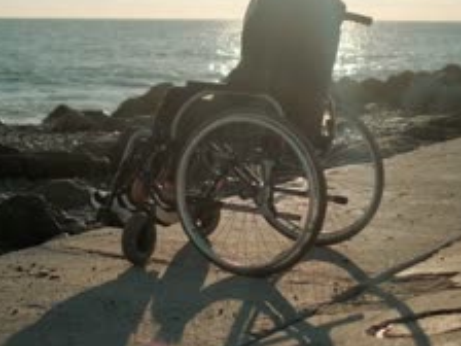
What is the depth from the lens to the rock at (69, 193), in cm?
771.5
